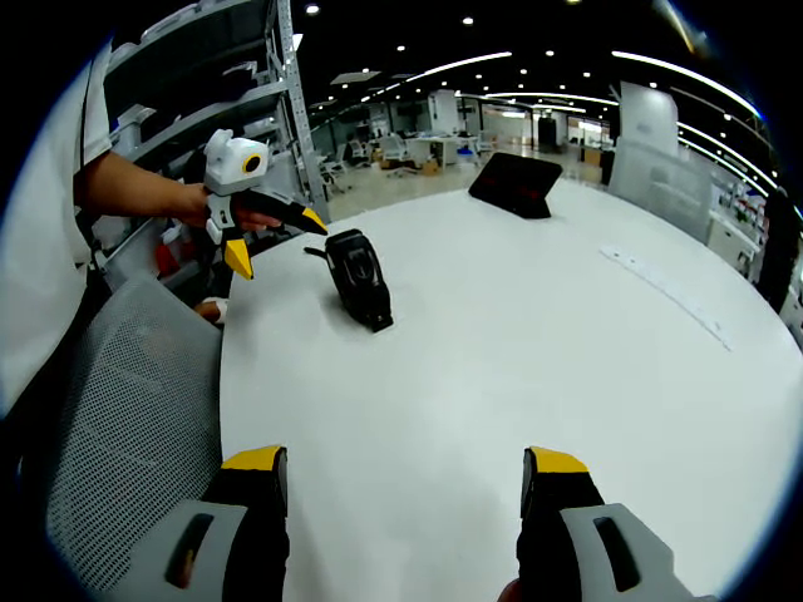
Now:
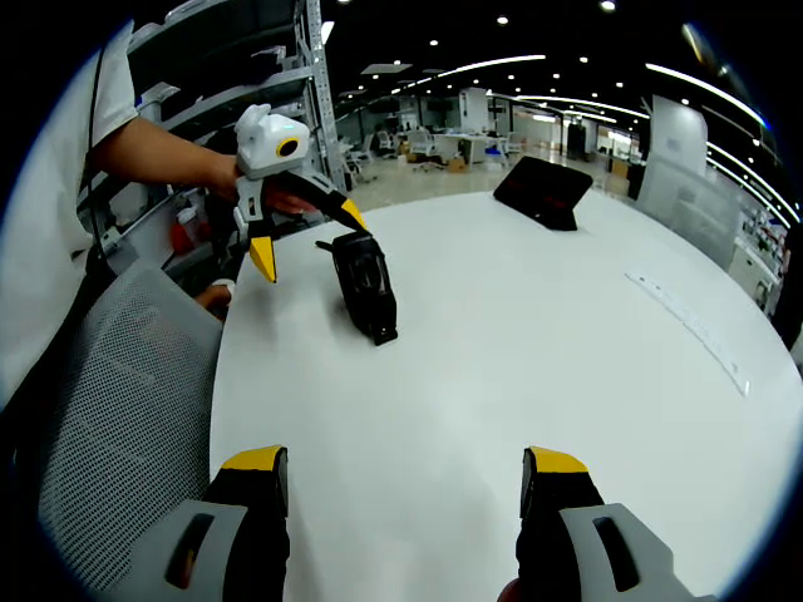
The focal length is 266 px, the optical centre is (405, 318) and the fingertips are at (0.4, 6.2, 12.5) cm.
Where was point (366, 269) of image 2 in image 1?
[360, 262]
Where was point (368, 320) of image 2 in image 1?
[364, 310]
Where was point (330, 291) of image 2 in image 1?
[324, 289]
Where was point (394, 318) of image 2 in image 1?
[389, 307]
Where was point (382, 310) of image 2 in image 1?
[377, 299]
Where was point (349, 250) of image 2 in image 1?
[342, 246]
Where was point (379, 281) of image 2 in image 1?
[372, 273]
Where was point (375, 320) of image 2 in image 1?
[371, 309]
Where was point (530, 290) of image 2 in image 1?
[512, 275]
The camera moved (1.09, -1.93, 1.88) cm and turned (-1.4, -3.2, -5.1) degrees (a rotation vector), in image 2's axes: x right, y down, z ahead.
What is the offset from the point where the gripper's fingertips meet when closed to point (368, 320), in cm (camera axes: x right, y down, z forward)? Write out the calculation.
Match in image 1: (364, 310)
Lens distortion: small
With the camera's turn undone = (364, 310) rotated by (1.4, 3.2, 5.1) degrees = (380, 301)
Shift in y = 301 − 320 = -19 px
Pixels from centre = 301 − 318 = -17 px
Depth = (focal length × move down − pixels from centre × move ahead) ÷ shift = (266 × (-1.93) − (-17) × 1.88) ÷ (-19) = (-513.38 − (-31.96)) ÷ (-19) = -481.42 ÷ (-19) = 25.3 cm
Right of the camera = (x − centre x) × depth ÷ focal length = (368 − 405) × 25.3 ÷ 266 = -3.5 cm
Down from the camera = (y − centre y) × depth ÷ focal length = (320 − 318) × 25.3 ÷ 266 = 0.2 cm
Offset = (right, down, depth) − fingertips = (-3.5, 0.2, 25.3) − (0.4, 6.2, 12.5) = (-3.9, -6.0, 12.8) cm
If I closed now, would that point be between the fingertips? no
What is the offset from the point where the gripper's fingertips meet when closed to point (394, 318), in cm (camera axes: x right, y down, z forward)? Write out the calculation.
Match in image 1: (389, 307)
Lens distortion: small
With the camera's turn undone = (389, 307) rotated by (1.4, 3.2, 5.1) degrees = (405, 300)
Shift in y = 300 − 318 = -18 px
Pixels from centre = 300 − 318 = -18 px
Depth = (focal length × move down − pixels from centre × move ahead) ÷ shift = (266 × (-1.93) − (-18) × 1.88) ÷ (-18) = (-513.38 − (-33.84)) ÷ (-18) = -479.54 ÷ (-18) = 26.6 cm
Right of the camera = (x − centre x) × depth ÷ focal length = (394 − 405) × 26.6 ÷ 266 = -1.1 cm
Down from the camera = (y − centre y) × depth ÷ focal length = (318 − 318) × 26.6 ÷ 266 = 0.0 cm
Offset = (right, down, depth) − fingertips = (-1.1, 0.0, 26.6) − (0.4, 6.2, 12.5) = (-1.5, -6.2, 14.1) cm
If I closed now, would that point be between the fingertips? no
